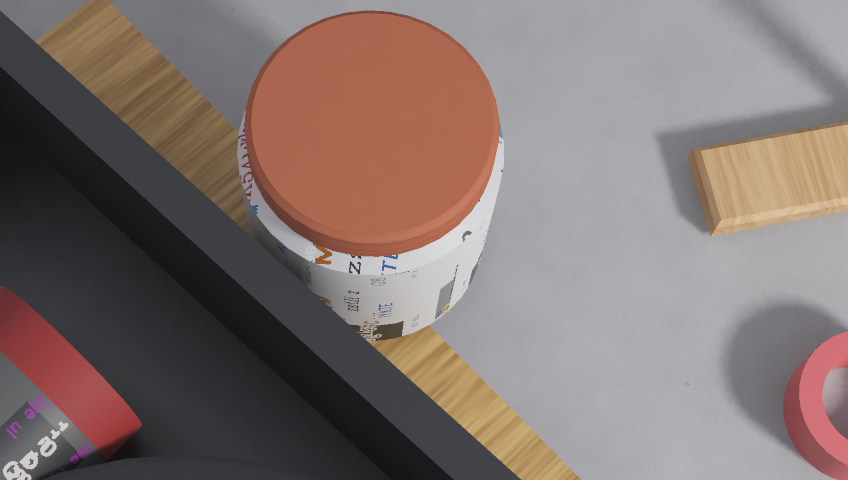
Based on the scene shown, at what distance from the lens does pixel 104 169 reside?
45.1 cm

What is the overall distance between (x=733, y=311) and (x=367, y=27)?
0.168 metres

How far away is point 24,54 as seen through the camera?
1.482 ft

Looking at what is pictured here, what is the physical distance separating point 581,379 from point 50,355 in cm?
17.5

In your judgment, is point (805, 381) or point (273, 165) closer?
point (273, 165)

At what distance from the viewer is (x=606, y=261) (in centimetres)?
51.9

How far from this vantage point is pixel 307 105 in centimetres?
42.9

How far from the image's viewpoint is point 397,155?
42.5 centimetres

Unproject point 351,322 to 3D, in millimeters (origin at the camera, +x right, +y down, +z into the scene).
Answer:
(-23, 26, 479)

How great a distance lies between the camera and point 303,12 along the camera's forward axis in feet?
1.791

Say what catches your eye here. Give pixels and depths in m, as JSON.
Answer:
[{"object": "jar", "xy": [373, 167], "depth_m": 0.424}]

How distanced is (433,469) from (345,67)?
0.117 meters

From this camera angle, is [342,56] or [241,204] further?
[241,204]

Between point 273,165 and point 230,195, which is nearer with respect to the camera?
point 273,165

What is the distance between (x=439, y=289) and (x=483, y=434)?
2.27 inches

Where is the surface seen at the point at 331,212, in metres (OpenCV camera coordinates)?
(-0.026, -0.008, 0.419)

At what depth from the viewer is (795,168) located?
20.54 inches

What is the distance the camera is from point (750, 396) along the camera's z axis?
50.6 cm
